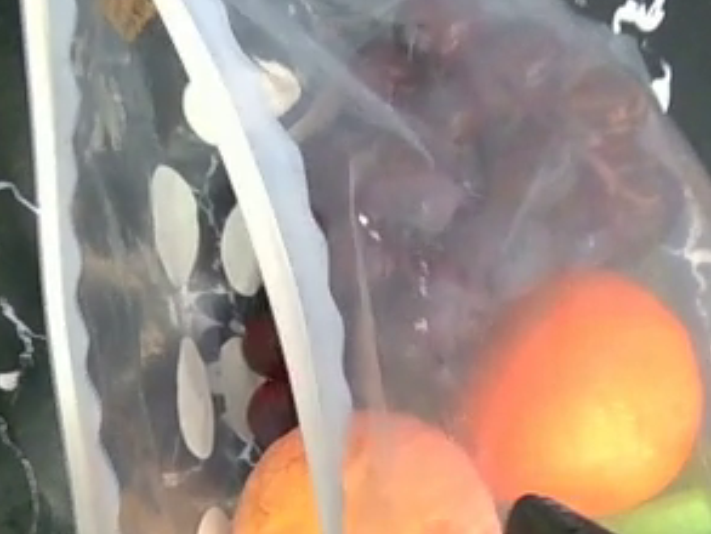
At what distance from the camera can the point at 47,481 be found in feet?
0.875

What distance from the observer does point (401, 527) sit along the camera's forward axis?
8.53 inches

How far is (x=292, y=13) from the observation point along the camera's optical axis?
286 mm

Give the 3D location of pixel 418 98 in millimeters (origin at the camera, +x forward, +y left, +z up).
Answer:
(302, -18, 51)

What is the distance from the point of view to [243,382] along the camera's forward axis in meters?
0.277

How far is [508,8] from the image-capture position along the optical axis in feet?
1.034

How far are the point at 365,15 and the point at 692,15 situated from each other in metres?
0.123

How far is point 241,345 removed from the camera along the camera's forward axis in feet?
0.906

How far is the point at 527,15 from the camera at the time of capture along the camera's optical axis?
0.318 m

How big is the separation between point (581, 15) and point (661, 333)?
0.366 feet

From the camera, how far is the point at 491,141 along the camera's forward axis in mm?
312

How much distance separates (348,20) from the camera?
0.962ft

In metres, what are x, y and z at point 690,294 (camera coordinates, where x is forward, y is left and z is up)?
(0.352, -0.119, -0.011)

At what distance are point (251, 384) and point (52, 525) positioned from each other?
0.239 ft

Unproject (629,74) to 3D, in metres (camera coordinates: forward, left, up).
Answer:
(0.336, -0.090, 0.063)
